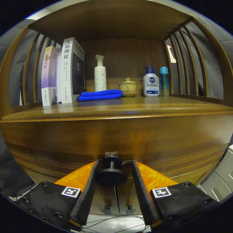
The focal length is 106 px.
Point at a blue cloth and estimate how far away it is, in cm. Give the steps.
Pixel: (100, 94)
Opposite edges: (78, 97), (122, 93)
Apparent size = √((122 − 78)² + (97 − 93)²) = 44 px
Physical size ≈ 13.2 cm
Distance = focal length × physical size ÷ apparent size = 106 × 13.2 ÷ 44 = 31.8 cm
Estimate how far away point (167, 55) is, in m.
0.366
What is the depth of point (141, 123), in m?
0.125
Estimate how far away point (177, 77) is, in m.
0.371
